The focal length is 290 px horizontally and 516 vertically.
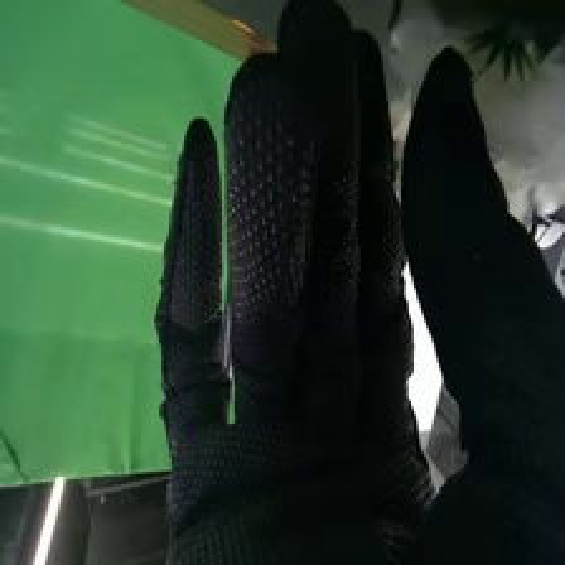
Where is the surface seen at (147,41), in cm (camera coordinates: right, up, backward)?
(-48.5, 47.4, -99.6)

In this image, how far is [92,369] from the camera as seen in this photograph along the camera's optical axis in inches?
47.67

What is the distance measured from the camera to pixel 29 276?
1038 mm

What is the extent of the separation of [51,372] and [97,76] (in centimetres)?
69.3

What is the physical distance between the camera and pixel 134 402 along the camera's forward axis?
52.16 inches

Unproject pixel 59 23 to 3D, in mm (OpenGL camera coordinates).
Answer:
(-721, 461, -902)

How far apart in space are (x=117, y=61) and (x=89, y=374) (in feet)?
2.421

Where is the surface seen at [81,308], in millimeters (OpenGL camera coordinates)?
(-820, -64, -1140)

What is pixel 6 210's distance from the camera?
3.174 feet

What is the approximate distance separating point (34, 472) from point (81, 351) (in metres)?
0.343

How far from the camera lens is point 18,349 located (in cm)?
107.6

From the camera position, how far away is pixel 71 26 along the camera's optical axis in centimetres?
91.4

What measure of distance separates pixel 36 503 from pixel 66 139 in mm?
1439

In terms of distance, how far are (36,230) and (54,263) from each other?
83 mm

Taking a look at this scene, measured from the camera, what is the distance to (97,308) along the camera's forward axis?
1.164 meters

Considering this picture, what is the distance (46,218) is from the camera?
1019 mm

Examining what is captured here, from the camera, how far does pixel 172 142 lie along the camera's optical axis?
1112 millimetres

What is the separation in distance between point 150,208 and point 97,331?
0.378m
